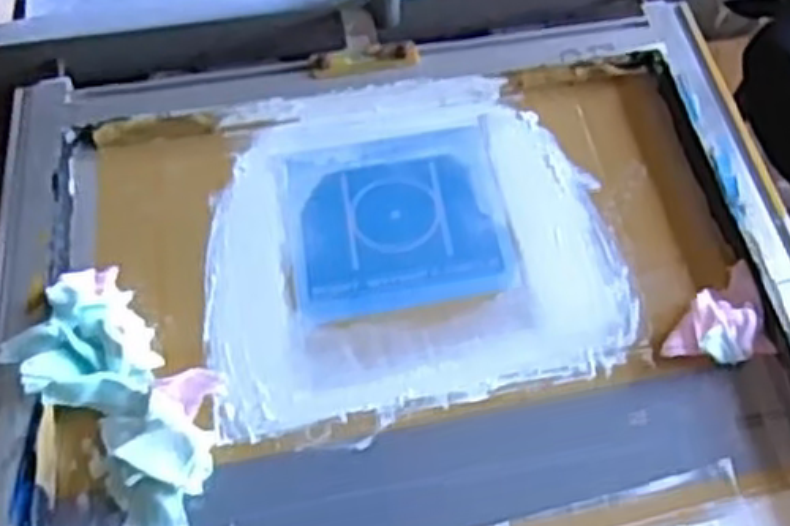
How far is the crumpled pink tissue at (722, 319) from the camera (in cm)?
68.7
